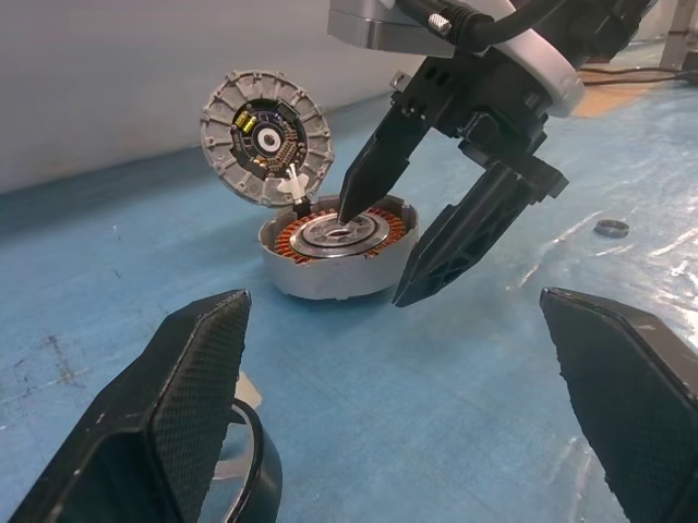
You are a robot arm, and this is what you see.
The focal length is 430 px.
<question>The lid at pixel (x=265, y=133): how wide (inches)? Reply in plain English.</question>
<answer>The real width of the lid at pixel (x=265, y=133) is roughly 3.3 inches.</answer>
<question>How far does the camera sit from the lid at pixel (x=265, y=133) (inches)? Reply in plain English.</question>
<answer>The lid at pixel (x=265, y=133) has a depth from the camera of 10.6 inches.</answer>
